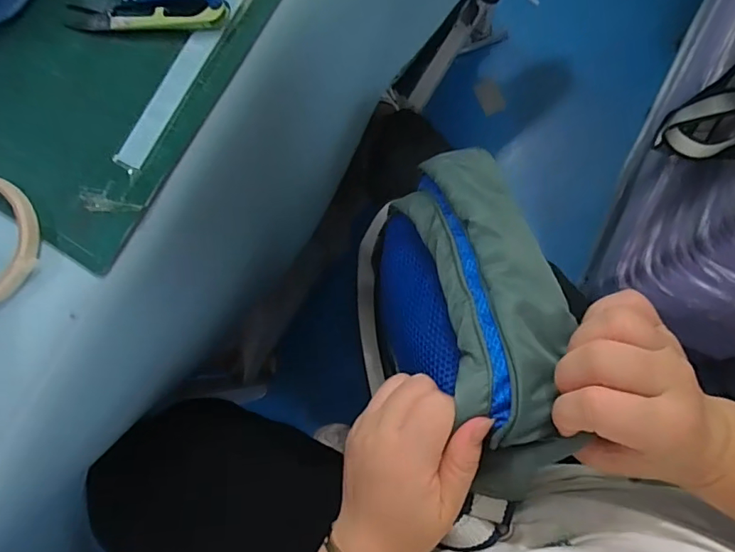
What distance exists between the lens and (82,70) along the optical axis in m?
0.336

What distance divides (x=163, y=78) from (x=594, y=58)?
105.1cm

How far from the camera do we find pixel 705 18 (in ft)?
3.021

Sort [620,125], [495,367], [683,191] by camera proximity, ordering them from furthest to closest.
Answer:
[620,125], [683,191], [495,367]

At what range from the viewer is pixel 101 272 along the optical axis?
306mm

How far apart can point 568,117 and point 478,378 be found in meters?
0.978

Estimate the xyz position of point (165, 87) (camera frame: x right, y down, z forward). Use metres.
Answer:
(-0.131, -0.122, 0.321)

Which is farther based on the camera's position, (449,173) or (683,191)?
(683,191)

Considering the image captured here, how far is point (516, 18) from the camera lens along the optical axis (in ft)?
3.606

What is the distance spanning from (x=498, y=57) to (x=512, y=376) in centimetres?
103.1

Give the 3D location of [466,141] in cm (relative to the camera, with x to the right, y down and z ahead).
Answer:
(21.5, -28.7, 104.4)

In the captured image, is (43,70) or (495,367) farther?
(43,70)

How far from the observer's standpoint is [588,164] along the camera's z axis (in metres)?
1.053

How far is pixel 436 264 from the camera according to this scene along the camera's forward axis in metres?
0.314

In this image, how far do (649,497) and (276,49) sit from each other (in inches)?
15.74

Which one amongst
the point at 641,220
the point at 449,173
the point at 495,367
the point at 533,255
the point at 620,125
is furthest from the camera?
the point at 620,125

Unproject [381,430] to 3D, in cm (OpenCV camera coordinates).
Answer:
(0.8, 8.7, 26.5)

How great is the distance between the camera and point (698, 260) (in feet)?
2.051

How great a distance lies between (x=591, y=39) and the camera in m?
1.088

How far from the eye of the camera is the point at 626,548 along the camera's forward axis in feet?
0.884

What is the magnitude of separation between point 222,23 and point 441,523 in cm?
33.4

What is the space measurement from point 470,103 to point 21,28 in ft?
2.883
